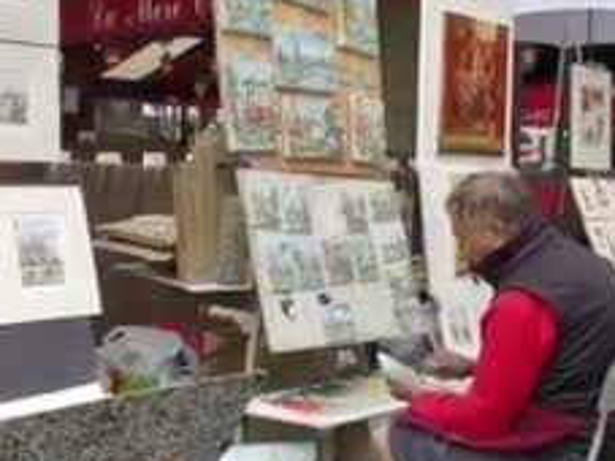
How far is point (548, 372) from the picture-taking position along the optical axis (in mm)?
2941

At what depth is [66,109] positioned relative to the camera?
981cm

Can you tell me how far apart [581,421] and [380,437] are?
0.59 m

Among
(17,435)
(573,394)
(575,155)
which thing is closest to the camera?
(17,435)

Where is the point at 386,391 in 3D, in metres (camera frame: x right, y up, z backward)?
(0.25, -0.52, -3.79)

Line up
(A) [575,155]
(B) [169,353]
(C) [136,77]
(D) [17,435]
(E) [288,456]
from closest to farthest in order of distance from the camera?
(D) [17,435] → (E) [288,456] → (B) [169,353] → (A) [575,155] → (C) [136,77]

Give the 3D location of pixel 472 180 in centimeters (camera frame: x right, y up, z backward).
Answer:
(43, 13, -309)

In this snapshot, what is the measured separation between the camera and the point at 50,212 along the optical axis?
3.13m

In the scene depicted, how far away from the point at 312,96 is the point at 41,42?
0.97m

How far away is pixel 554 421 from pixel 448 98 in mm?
2045

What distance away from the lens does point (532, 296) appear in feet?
9.45

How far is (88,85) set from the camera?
33.6 ft

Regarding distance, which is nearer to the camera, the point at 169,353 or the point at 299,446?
the point at 299,446

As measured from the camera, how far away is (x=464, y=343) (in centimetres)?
450

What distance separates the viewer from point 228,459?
350 cm

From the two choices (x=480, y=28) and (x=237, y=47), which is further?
(x=480, y=28)

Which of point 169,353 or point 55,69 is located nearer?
point 55,69

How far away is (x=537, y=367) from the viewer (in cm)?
289

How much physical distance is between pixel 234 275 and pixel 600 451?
4.40 feet

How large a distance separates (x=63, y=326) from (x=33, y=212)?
296 millimetres

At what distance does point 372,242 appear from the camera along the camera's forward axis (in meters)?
4.05

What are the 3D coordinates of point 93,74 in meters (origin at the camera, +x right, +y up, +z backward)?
(-1.76, 1.30, -10.37)

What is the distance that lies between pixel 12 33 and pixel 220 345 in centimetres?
166
